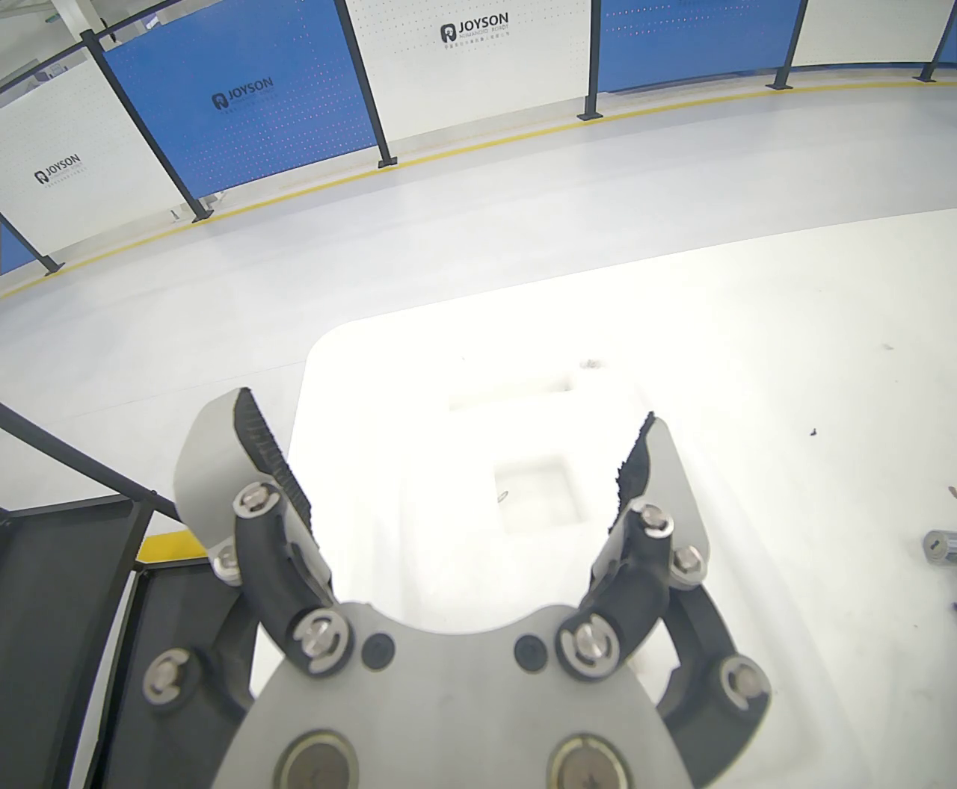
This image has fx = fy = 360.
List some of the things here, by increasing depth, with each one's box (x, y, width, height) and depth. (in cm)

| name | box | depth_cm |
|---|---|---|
| blue partition panel | [106, 0, 269, 197] | 201.0 |
| white partition panel | [348, 0, 243, 139] | 204.1 |
| blue partition panel | [598, 0, 201, 91] | 205.8 |

